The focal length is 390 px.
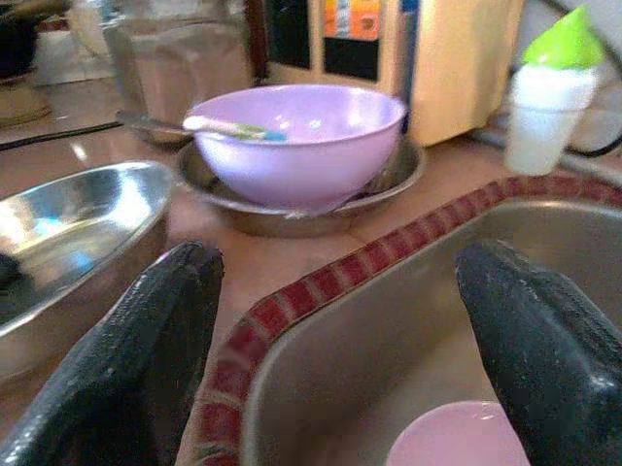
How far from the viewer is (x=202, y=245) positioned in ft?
0.30

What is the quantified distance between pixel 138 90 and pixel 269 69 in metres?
0.14

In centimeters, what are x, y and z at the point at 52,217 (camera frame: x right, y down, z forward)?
(-14.7, -0.5, 22.0)

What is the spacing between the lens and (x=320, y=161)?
0.708ft

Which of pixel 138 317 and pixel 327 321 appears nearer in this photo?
pixel 138 317

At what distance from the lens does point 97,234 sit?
0.22 meters

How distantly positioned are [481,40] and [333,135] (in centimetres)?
14.0

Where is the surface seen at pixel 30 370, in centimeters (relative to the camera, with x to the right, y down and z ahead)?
(-10.6, 5.4, 14.6)

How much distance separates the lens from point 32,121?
0.50 metres

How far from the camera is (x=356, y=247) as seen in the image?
0.23 metres

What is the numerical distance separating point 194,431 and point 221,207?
0.403ft

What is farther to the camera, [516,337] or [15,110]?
[15,110]

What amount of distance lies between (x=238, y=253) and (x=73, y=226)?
0.312ft

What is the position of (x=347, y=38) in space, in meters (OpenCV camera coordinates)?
(0.030, -0.157, 0.324)

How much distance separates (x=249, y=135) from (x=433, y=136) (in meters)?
0.17

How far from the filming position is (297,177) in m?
0.22

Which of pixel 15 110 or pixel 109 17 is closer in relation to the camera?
pixel 109 17

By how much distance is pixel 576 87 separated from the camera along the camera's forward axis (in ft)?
0.87

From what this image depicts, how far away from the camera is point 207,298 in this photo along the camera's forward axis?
8.6cm

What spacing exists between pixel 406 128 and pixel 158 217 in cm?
21.4

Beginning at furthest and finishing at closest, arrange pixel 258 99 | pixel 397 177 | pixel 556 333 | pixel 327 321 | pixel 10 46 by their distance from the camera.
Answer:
pixel 10 46 → pixel 258 99 → pixel 397 177 → pixel 327 321 → pixel 556 333

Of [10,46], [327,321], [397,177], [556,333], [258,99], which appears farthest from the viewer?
[10,46]

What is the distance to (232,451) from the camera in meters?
0.14
